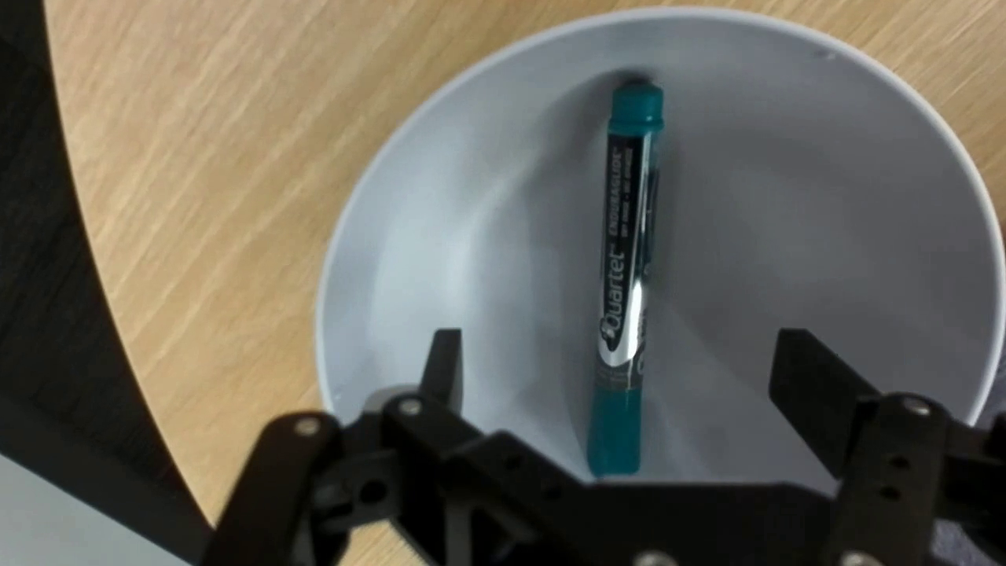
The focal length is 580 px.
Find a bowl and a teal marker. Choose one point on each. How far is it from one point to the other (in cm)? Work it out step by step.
Bowl: pixel (829, 230), depth ≈ 17.8 cm
Teal marker: pixel (633, 126), depth ≈ 16.2 cm
Gap in the image plane ≈ 6.9 cm
Depth gap = 17.8 - 16.2 = 1.6 cm
Total distance = sqrt(gap in the image plane^2 + depth gap^2) = sqrt(6.9^2 + 1.6^2) = 7.1 cm
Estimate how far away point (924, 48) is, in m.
0.18
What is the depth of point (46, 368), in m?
1.06
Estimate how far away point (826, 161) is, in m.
0.16
